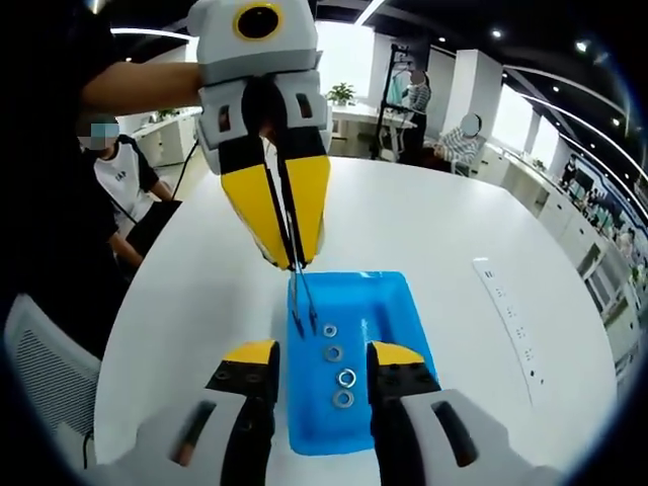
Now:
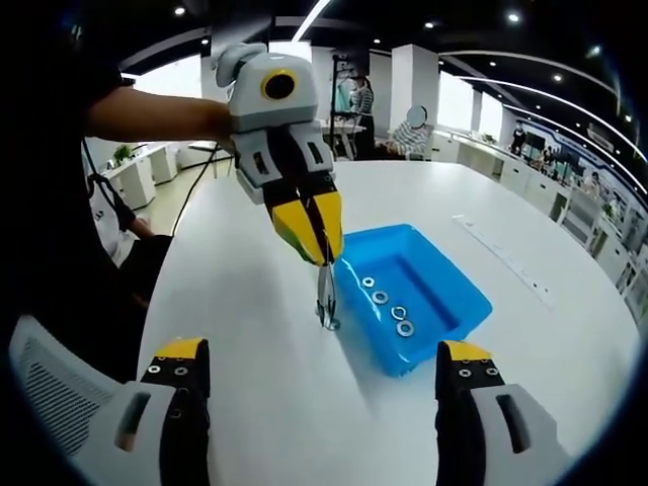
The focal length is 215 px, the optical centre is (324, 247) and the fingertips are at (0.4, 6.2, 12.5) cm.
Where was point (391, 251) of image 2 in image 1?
[372, 299]
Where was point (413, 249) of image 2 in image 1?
[396, 303]
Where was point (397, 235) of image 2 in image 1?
[384, 284]
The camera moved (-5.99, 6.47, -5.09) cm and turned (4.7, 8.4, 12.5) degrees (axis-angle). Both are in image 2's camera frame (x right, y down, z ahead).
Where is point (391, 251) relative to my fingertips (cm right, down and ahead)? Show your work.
In image 1: (372, 299)
Lens distortion: small
Corrected for the turn = (372, 299) rotated by (-4.7, -8.4, -12.5) degrees = (353, 308)
Parallax in y = 308 - 251 = 57 px
Pixels from centre = 308 - 247 = 61 px
Depth = (focal length · move down - pixels from centre · move ahead) / parallax = (215 · 6.47 - 61 · (-5.09)) / 57 = (1391.05 - (-310.49)) / 57 = 1701.54 / 57 = 29.9 cm
Right of the camera ≈ 9.6 cm
Down from the camera ≈ 0.5 cm
Offset = (right, down, depth) - fingertips = (9.6, 0.5, 29.9) - (0.4, 6.2, 12.5) = (9.2, -5.7, 17.4) cm
Between the fingers? no
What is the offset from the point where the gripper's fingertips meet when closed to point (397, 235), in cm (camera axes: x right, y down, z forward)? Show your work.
In image 1: (384, 284)
Lens distortion: small
Corrected for the turn = (384, 284) rotated by (-4.7, -8.4, -12.5) degrees = (360, 290)
Parallax in y = 290 - 235 = 55 px
Pixels from centre = 290 - 247 = 43 px
Depth = (focal length · move down - pixels from centre · move ahead) / parallax = (215 · 6.47 - 43 · (-5.09)) / 55 = (1391.05 - (-218.87)) / 55 = 1609.92 / 55 = 29.3 cm
Right of the camera ≈ 10.3 cm
Down from the camera ≈ -1.8 cm
Offset = (right, down, depth) - fingertips = (10.3, -1.8, 29.3) - (0.4, 6.2, 12.5) = (9.9, -8.0, 16.8) cm
Between the fingers? no
